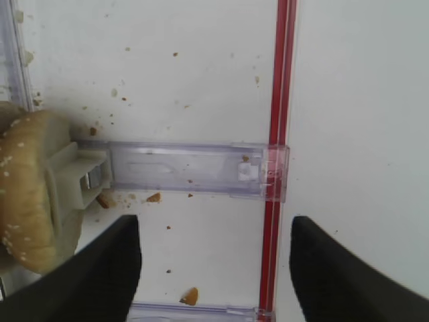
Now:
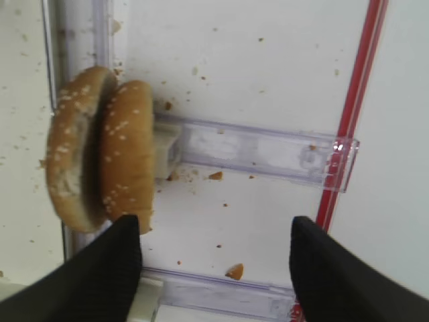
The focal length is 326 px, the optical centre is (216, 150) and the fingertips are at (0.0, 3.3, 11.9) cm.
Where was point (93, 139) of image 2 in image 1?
out of view
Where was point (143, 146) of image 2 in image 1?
[29, 181]
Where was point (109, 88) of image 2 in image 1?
[5, 122]
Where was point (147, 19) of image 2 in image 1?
[58, 47]
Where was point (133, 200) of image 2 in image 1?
[27, 240]
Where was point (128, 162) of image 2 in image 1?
[15, 199]
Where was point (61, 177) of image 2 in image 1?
out of view
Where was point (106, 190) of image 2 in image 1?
[1, 230]
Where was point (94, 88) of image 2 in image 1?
out of view
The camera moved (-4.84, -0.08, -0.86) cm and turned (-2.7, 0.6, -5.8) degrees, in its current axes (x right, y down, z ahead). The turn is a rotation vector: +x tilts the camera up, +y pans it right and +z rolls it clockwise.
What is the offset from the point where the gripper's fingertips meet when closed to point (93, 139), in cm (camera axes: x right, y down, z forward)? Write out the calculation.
Match in image 1: out of view, so can't triangulate
Estimated depth ≈ 15.5 cm
Right of the camera = (x - centre x) * depth / focal length = (93 - 216) * 15.5 / 326 = -5.8 cm
Down from the camera = (y - centre y) * depth / focal length = (139 - 150) * 15.5 / 326 = -0.5 cm
Offset = (right, down, depth) - fingertips = (-5.8, -0.5, 15.5) - (0.0, 3.3, 11.9) = (-5.8, -3.8, 3.6) cm
Between the fingers? no
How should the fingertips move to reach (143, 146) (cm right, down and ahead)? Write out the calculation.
Match in image 1: (29, 181)
Lens distortion: small
Corrected for the turn = (29, 181) rotated by (2.7, -0.6, 5.8) degrees = (23, 146)
Shift in x = 23 - 143 = -120 px
Pixels from centre = 23 - 216 = -193 px
Depth = (focal length * move right - pixels from centre * move ahead) / shift = (326 * (-4.84) - (-193) * (-0.86)) / (-120) = (-1577.84 - 165.98) / (-120) = -1743.82 / (-120) = 14.5 cm
Right of the camera = (x - centre x) * depth / focal length = (143 - 216) * 14.5 / 326 = -3.2 cm
Down from the camera = (y - centre y) * depth / focal length = (146 - 150) * 14.5 / 326 = -0.2 cm
Offset = (right, down, depth) - fingertips = (-3.2, -0.2, 14.5) - (0.0, 3.3, 11.9) = (-3.2, -3.5, 2.6) cm
Between the fingers? no
